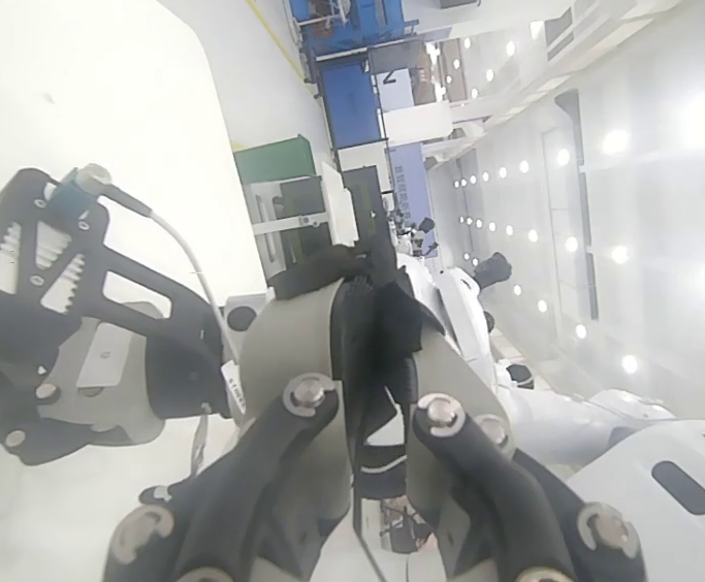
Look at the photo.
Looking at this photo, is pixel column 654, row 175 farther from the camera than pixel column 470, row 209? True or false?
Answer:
False.
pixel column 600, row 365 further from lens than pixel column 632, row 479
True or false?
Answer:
True.
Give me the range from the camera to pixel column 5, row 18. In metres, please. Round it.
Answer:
0.4 m.
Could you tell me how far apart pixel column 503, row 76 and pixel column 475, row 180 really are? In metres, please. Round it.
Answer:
1.4 m.
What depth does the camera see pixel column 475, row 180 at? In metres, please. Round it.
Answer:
6.3 m.
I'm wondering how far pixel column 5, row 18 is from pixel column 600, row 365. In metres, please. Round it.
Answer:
6.7 m.
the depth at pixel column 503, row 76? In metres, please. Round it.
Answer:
6.1 m.
